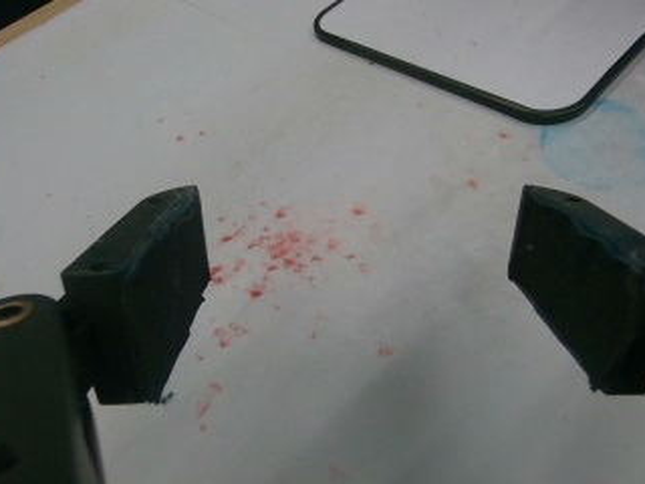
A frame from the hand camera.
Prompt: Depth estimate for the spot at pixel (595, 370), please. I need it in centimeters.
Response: The camera is 8.0 cm from the spot at pixel (595, 370).

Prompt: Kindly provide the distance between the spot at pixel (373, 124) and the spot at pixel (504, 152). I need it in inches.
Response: Straight line: 2.3 in.

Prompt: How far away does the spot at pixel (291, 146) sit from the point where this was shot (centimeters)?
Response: That's 20.5 cm.

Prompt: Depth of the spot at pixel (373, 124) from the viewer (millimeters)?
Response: Roughly 201 mm from the viewpoint.

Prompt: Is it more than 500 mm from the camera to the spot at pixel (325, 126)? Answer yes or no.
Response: No

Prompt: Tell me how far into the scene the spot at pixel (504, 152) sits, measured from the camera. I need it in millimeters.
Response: Looks like 174 mm.

